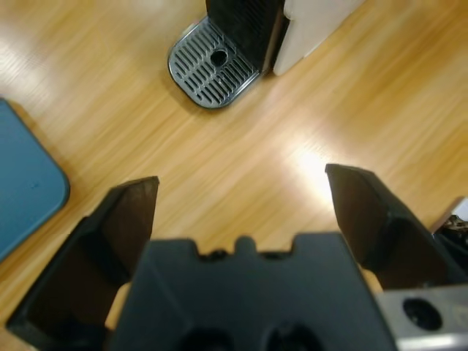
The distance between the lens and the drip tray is 23.5 centimetres.
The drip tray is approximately 8.4 centimetres in width.
